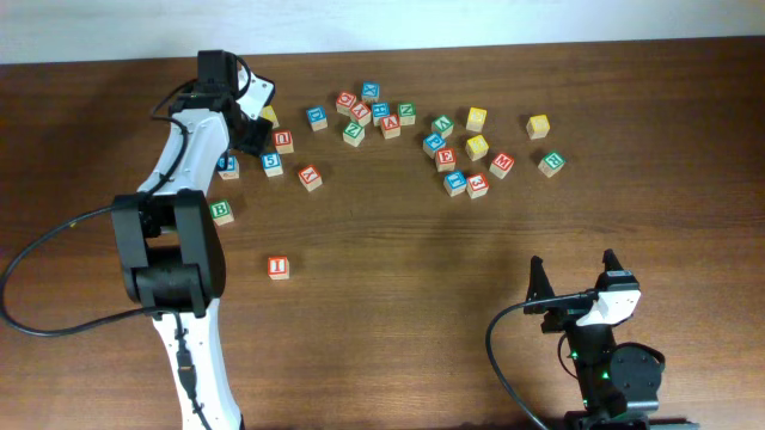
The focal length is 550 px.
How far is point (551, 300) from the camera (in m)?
0.701
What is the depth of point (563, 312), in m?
0.695
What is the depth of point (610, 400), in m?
0.631
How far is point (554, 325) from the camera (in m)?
0.720
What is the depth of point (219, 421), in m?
0.656
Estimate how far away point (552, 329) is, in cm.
73.5
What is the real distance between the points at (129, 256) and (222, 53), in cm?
35.6
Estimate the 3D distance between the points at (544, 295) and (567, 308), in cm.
3.2
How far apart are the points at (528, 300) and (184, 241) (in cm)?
45.8
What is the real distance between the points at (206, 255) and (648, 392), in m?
0.495
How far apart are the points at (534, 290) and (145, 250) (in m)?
0.501
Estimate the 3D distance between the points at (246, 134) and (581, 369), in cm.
59.8
